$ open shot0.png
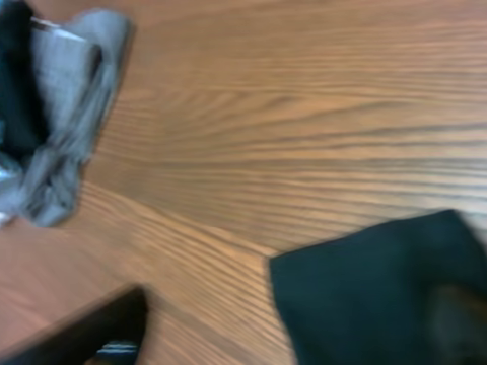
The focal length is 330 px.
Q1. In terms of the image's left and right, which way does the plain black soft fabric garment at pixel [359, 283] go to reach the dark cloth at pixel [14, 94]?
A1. left

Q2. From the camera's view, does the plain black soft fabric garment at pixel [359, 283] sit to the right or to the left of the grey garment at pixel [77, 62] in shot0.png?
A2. right

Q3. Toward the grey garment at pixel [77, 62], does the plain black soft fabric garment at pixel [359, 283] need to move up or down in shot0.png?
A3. up

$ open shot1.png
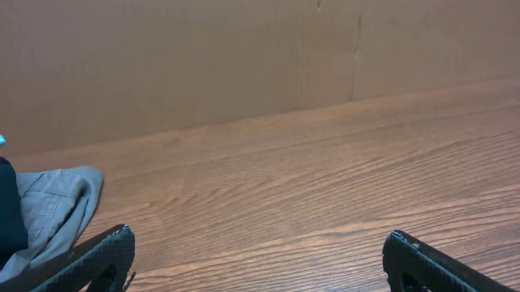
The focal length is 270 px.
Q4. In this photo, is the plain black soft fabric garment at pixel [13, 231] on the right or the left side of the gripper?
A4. left

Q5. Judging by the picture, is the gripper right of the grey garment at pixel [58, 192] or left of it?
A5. right

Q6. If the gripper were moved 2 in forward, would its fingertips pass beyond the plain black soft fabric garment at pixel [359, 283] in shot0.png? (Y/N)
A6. N.

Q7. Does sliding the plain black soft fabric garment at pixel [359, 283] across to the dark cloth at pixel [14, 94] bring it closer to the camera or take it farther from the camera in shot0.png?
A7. farther

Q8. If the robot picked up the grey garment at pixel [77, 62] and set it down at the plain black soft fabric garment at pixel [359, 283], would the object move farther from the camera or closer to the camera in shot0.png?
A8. closer

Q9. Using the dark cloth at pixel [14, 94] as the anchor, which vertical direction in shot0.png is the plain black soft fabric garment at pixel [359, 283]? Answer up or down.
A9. down

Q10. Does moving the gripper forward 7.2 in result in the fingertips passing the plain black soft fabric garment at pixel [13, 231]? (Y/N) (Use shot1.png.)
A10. Y.

